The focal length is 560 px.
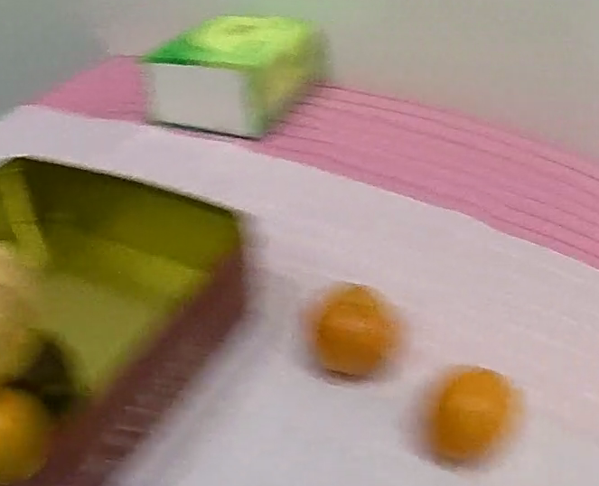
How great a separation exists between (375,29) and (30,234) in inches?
12.74

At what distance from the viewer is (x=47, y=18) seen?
604mm

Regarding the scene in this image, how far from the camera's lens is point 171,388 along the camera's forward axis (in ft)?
0.71

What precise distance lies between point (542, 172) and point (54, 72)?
1.894 feet

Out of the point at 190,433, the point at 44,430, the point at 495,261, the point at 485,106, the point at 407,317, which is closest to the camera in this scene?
the point at 44,430

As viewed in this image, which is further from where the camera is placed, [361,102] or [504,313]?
[361,102]

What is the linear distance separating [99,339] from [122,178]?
85mm

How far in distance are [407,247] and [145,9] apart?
0.40 meters

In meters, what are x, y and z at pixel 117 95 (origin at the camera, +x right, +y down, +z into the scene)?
(-0.162, -0.145, 0.497)

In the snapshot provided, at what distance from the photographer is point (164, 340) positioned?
0.20 meters

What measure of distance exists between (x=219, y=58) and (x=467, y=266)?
223 millimetres

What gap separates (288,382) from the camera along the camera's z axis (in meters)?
0.24

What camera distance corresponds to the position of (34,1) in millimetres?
595

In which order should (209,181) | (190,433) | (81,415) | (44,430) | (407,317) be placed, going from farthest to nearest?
(209,181) → (407,317) → (190,433) → (44,430) → (81,415)

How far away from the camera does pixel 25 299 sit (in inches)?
7.35

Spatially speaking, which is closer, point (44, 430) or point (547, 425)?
point (44, 430)

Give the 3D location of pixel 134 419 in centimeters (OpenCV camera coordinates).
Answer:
(-6.2, 6.6, 19.6)

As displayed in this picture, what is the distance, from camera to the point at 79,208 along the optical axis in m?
0.31

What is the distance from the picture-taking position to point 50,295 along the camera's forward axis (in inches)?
10.92

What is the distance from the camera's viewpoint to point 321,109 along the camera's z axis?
0.46 m

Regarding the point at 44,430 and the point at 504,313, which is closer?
the point at 44,430

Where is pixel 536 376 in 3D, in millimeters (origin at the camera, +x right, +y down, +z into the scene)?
(117, 56, 248)

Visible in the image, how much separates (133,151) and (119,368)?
0.26m
